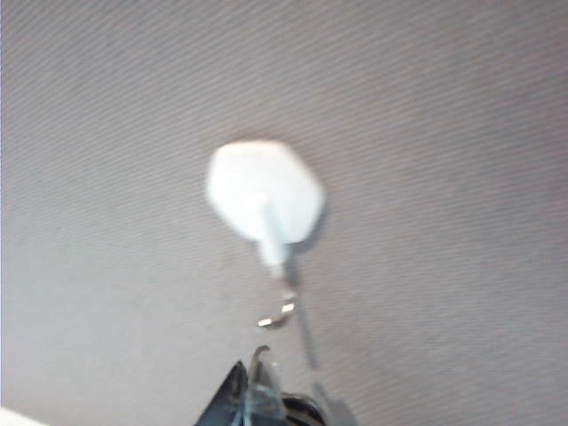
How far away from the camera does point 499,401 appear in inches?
4.70

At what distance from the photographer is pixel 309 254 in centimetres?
11.3

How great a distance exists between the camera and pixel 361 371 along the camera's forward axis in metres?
0.134

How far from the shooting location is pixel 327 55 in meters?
0.081

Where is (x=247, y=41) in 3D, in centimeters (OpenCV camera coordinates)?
(-0.9, -3.6, 8.5)

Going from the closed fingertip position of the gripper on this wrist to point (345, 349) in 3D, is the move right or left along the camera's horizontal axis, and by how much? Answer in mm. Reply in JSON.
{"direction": "right", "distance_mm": 27}

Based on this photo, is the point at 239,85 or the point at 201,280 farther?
the point at 201,280

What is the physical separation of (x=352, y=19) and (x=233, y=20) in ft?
0.081

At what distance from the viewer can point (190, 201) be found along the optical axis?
11.8 cm

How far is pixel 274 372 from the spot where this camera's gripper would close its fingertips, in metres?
0.058

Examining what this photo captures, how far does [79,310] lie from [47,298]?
0.018 meters

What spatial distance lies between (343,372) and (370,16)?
111 millimetres

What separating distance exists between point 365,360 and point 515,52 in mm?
98

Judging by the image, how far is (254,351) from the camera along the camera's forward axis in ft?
0.491

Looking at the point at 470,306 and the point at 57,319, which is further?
the point at 57,319

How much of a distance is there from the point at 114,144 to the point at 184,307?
0.066 metres

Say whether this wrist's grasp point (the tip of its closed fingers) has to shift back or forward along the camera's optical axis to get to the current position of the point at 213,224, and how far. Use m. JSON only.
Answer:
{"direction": "forward", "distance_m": 0.024}

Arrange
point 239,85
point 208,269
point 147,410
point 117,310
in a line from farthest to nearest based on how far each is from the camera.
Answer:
point 147,410 → point 117,310 → point 208,269 → point 239,85

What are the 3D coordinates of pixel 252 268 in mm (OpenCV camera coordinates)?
(-11, 18, 125)

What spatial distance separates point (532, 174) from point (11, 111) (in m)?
0.140

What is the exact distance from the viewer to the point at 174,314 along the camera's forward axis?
0.507 ft

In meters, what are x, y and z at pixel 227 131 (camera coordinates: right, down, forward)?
(-0.015, -0.020, 0.099)

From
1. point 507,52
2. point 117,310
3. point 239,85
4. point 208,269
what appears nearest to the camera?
point 507,52

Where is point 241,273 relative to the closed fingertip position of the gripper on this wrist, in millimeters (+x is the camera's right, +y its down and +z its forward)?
(-6, -17, 32)

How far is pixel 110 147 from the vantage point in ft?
0.381

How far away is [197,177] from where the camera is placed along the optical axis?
0.111 metres
